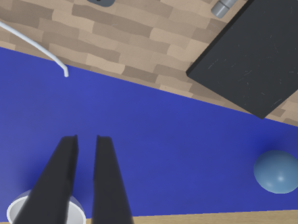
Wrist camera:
Would the hand remain short of the ball seen at (278, 171) following a 7 cm forward move along its axis?
Yes.
Checking alignment with the ball seen at (278, 171): does the arm go left or right?
Right.
